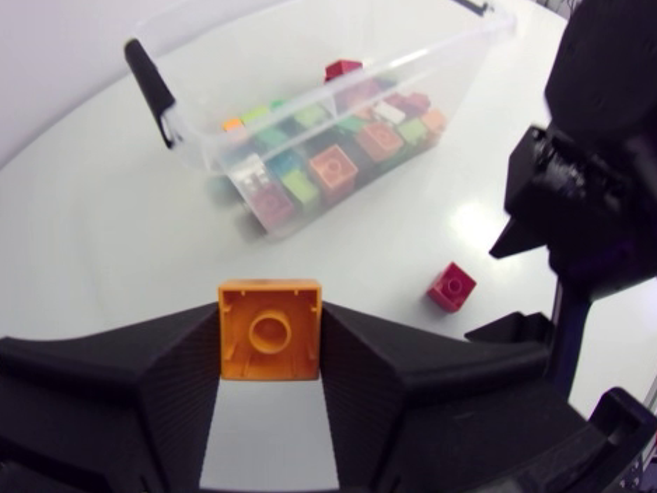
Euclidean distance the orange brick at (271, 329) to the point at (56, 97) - 57.1 centimetres
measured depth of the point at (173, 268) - 28.5 centimetres
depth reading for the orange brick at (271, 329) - 9.9 centimetres
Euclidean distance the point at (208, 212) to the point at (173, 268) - 6.9 centimetres
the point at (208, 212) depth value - 30.8 centimetres
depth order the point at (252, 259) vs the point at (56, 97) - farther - the point at (56, 97)
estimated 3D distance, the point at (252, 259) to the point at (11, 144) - 53.2 centimetres
